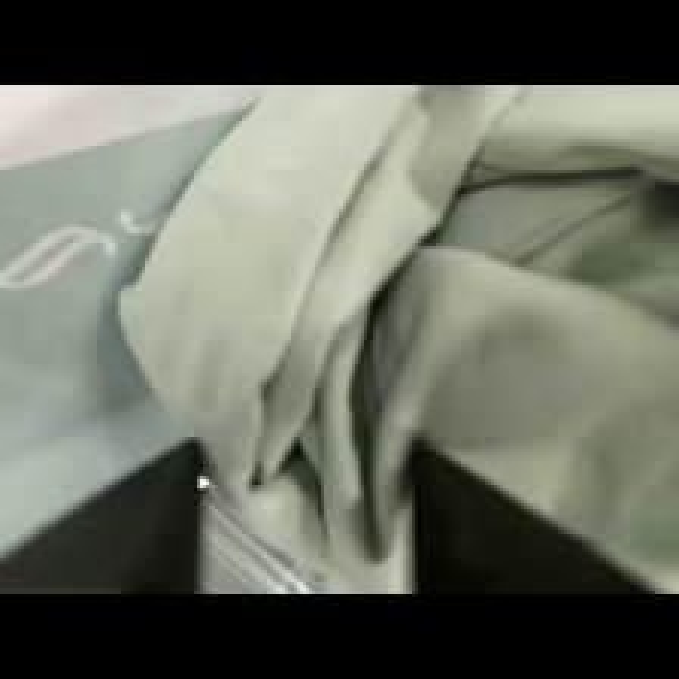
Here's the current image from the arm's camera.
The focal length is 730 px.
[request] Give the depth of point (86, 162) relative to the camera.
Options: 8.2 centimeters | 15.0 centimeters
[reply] 15.0 centimeters
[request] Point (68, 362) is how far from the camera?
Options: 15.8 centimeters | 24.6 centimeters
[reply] 15.8 centimeters
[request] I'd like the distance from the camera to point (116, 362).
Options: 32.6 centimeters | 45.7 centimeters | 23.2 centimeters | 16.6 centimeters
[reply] 16.6 centimeters
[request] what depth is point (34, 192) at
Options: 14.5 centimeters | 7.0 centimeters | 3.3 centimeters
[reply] 14.5 centimeters
